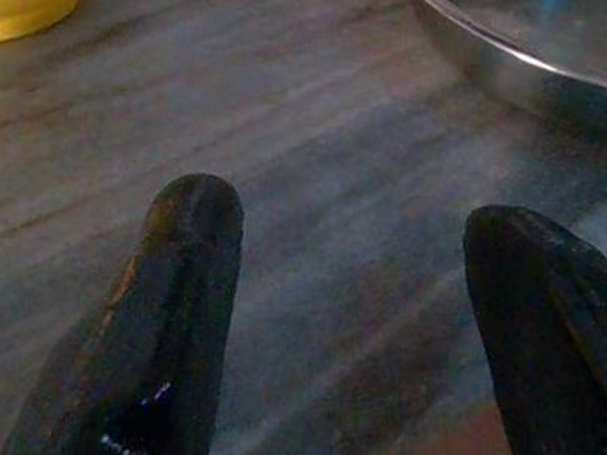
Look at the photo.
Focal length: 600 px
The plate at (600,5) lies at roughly 201 millimeters from the camera.
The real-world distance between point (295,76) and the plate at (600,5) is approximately 120 millimeters.
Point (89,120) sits 146 millimeters from the camera.
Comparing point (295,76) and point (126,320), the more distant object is point (295,76).
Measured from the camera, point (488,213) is 103 millimeters away.
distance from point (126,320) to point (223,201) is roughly 36 millimeters
